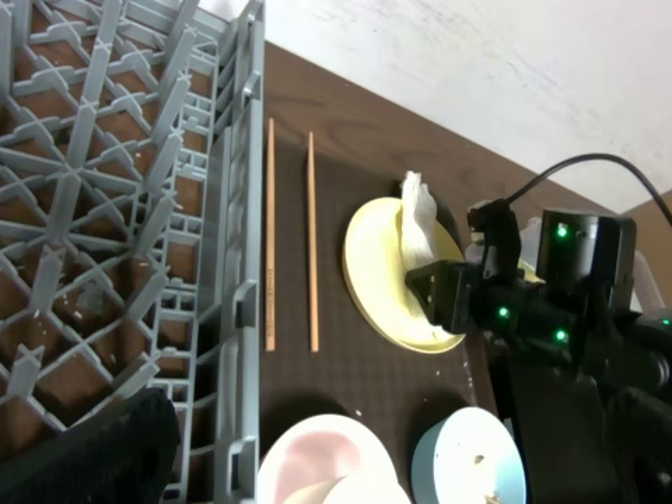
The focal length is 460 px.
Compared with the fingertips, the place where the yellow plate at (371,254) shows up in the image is higher.
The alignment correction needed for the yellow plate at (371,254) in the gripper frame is 0.016 metres to the left and 0.146 metres down.
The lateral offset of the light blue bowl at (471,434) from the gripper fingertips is 0.086 metres to the right.
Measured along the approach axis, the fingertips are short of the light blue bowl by 0.259 metres.
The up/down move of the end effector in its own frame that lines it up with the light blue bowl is 0.294 metres down.
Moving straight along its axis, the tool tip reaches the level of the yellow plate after 0.371 metres.
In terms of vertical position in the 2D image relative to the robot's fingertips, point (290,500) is further down.
